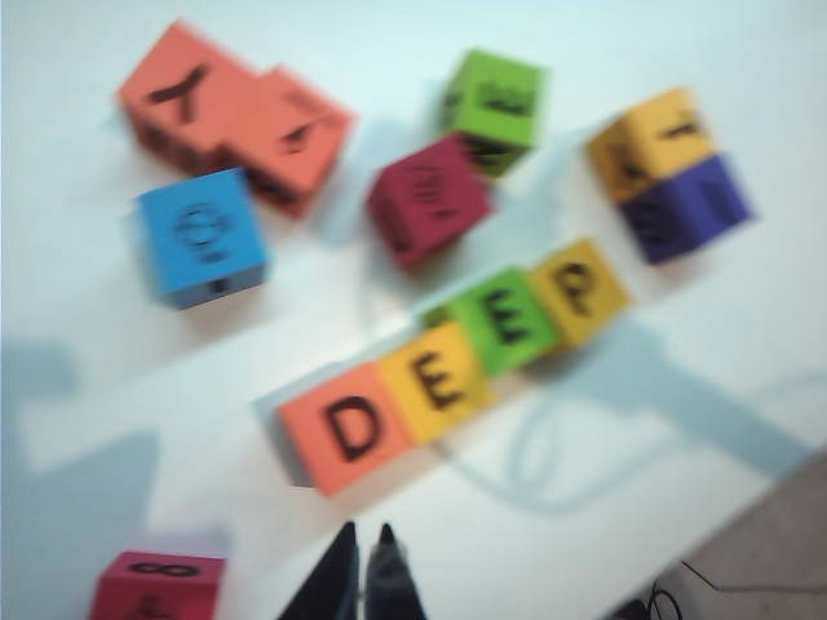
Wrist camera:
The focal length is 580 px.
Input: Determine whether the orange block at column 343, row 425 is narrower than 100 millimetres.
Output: yes
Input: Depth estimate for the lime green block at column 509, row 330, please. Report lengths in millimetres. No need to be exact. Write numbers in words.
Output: three hundred twenty-one millimetres
